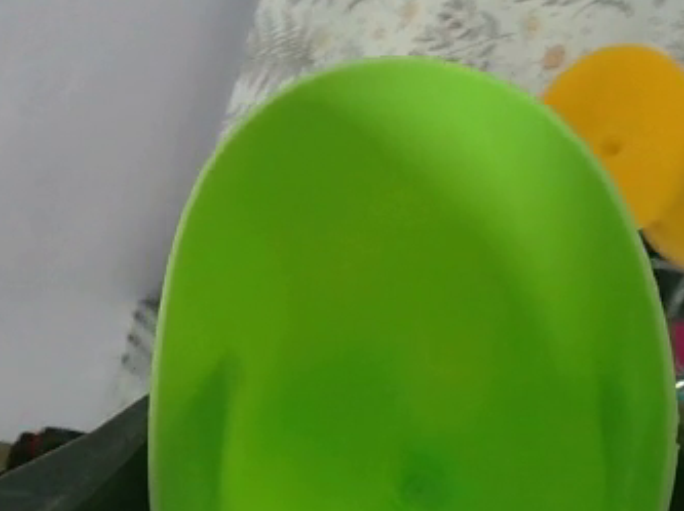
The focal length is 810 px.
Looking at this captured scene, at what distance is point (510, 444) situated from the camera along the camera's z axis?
140mm

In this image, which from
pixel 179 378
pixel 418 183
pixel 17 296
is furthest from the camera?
pixel 17 296

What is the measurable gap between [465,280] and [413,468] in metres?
0.037

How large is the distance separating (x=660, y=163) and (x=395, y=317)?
181mm

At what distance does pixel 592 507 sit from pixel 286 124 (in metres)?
0.075

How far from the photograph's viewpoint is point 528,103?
121mm

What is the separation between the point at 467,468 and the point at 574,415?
25 millimetres

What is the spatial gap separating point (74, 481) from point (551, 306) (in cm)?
8.0

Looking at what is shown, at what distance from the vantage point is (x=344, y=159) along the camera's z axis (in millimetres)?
133

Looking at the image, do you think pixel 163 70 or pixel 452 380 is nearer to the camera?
pixel 452 380

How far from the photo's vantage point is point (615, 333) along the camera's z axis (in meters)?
0.117

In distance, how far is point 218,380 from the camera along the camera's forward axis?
127 mm

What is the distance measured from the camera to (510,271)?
0.139m

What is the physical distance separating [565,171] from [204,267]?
0.184 ft

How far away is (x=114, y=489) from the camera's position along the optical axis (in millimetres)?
96

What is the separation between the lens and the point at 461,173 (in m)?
0.135

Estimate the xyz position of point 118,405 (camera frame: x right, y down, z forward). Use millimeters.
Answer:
(-281, 190, 1042)

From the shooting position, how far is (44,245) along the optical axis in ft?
3.014

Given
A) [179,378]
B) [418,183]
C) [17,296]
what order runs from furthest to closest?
[17,296]
[418,183]
[179,378]

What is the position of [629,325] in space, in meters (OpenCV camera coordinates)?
(0.041, 0.010, 0.112)

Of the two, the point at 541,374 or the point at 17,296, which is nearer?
the point at 541,374

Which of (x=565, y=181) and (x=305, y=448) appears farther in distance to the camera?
(x=305, y=448)

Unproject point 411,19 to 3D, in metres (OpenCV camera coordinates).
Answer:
(0.064, -0.212, 0.726)
